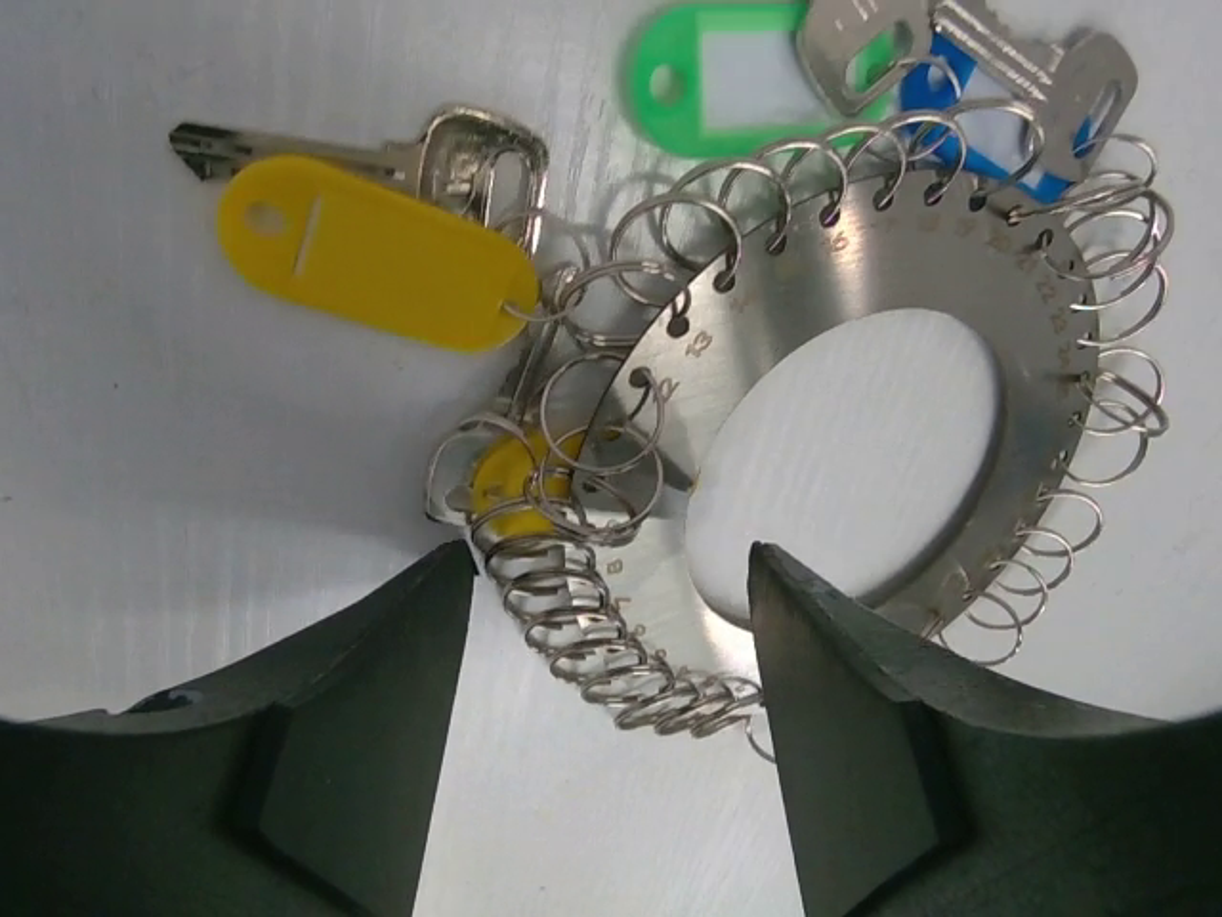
- Which of these is closer to the viewer: the yellow tag seen at [319, 237] or the key seen at [1066, 81]? Format: JSON
- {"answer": "yellow tag"}
- What's the actual width across the yellow tag seen at [319, 237]? Report lengths in centimetres. Format: JSON
- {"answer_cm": 2.0}
- How far are the yellow tag seen at [319, 237] and the green tag seen at [663, 65] from each other? Report lengths in centimetres. Format: JSON
- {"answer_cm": 5.8}
- How far does the green tag seen at [663, 65] lie from the point of view of this shot? Report lengths in centimetres. Format: JSON
- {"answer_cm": 11.4}
